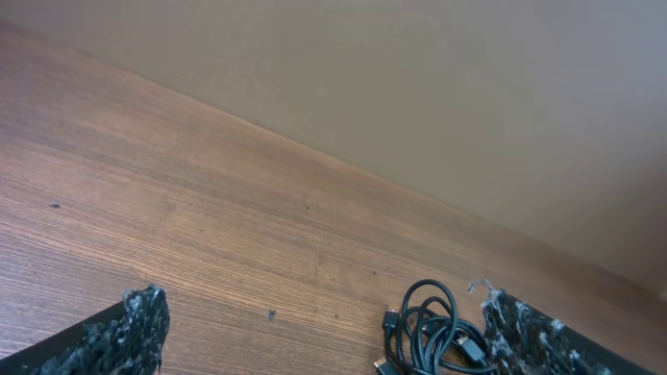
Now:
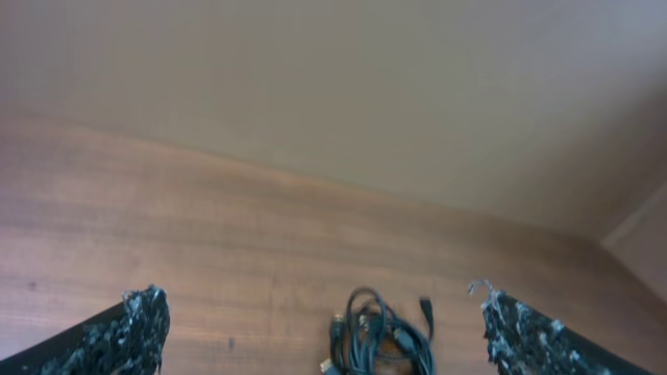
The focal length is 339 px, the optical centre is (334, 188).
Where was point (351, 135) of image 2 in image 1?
[408, 125]
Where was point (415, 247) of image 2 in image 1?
[466, 254]
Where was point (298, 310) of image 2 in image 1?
[346, 294]
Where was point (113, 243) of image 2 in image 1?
[148, 182]
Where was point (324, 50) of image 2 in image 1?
[398, 25]
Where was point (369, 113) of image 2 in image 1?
[432, 102]
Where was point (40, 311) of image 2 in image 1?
[59, 235]
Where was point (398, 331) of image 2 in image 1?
[465, 340]
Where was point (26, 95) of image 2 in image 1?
[80, 28]
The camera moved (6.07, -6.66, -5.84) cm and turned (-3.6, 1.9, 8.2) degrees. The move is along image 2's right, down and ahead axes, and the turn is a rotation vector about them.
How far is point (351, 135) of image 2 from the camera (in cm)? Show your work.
In image 1: (408, 125)
Lens distortion: small
Without the rotation = (408, 125) rotated by (3.6, -1.9, -8.2) degrees = (386, 94)
Parallax in y = 94 - 135 = -41 px
Pixels from centre = 94 - 188 = -94 px
Depth = (focal length * move down - pixels from centre * move ahead) / parallax = (339 * (-6.66) - (-94) * (-5.84)) / (-41) = (-2257.74 - 548.96) / (-41) = -2806.7 / (-41) = 68.5 cm
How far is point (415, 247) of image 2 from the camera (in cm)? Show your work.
In image 1: (466, 254)
Lens distortion: small
Without the rotation = (466, 254) rotated by (3.6, -1.9, -8.2) degrees = (459, 213)
Parallax in x = 459 - 415 = 44 px
Pixels from centre = 459 - 334 = 125 px
Depth = (focal length * move right - pixels from centre * move ahead) / parallax = (339 * 6.07 - 125 * (-5.84)) / 44 = (2057.73 - (-730)) / 44 = 2787.73 / 44 = 63.4 cm
